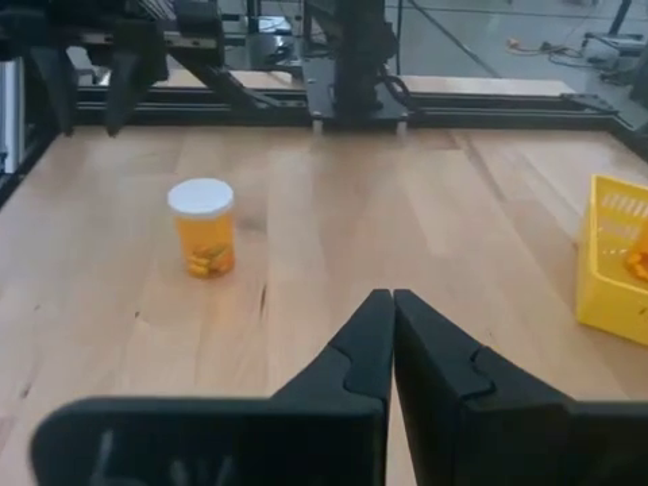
<question>What's the depth to pixel (204,317) in cm?</question>
<answer>31.2</answer>
<question>What's the depth to pixel (569,280) in cm?</question>
<answer>35.8</answer>
<question>What's the depth to pixel (556,222) in cm?</question>
<answer>42.2</answer>
<question>What's the depth to pixel (353,232) in cm?</question>
<answer>39.3</answer>
<question>What's the depth to pixel (307,276) in cm?</question>
<answer>34.9</answer>
<question>What's the depth to pixel (168,297) in cm?</question>
<answer>32.4</answer>
<question>How far away from the viewer does pixel (591,220) sit in cm?</question>
<answer>33.0</answer>
